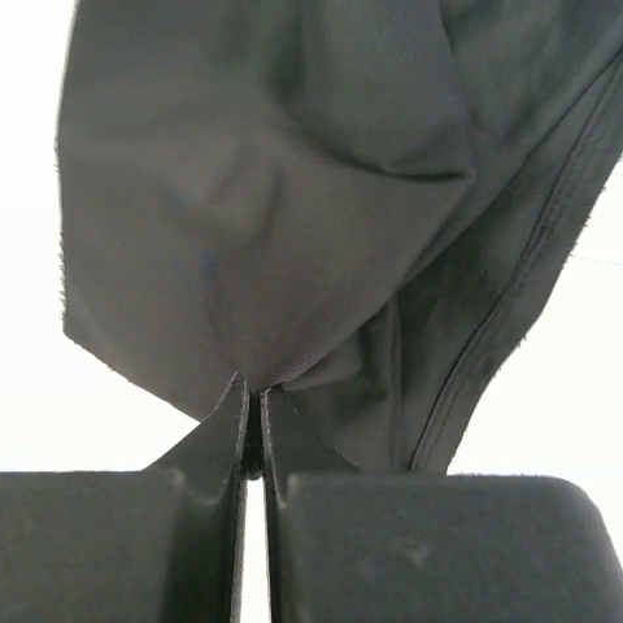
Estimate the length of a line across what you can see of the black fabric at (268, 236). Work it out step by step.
Actual size ~ 22.3 cm
Edge pixels: (62, 236), (575, 236)
Size in pixels = 575 - 62 = 513 px
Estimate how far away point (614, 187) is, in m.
0.168
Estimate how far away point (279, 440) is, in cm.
9.2
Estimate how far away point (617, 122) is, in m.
0.163
